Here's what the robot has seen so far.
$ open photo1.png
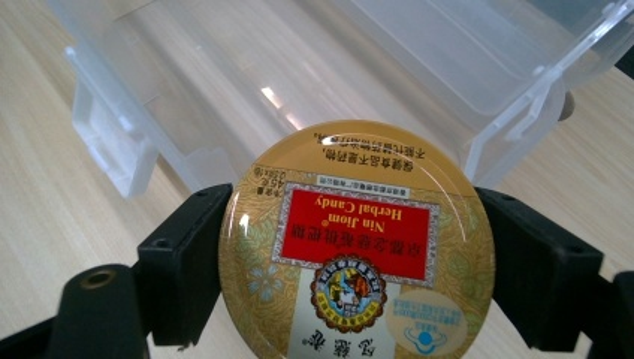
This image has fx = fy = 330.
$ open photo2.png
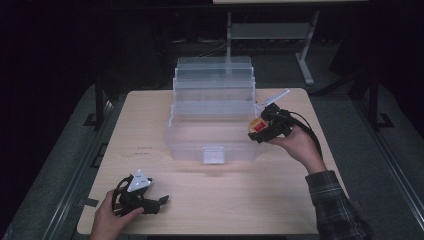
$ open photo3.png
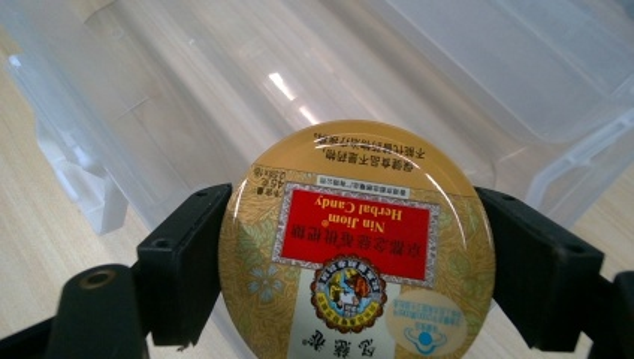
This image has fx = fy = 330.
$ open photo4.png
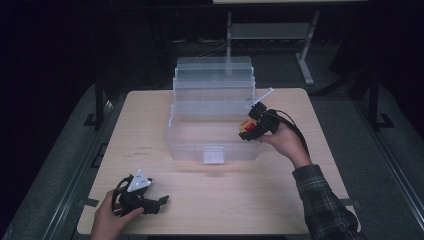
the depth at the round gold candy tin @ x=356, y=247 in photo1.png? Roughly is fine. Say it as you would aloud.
Seven centimetres

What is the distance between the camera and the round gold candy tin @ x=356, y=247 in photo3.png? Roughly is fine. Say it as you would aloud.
Seven centimetres

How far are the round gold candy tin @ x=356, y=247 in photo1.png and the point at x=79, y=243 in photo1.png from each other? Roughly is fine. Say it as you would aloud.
Twenty-three centimetres

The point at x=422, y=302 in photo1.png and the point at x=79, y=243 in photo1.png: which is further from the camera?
The point at x=79, y=243 in photo1.png

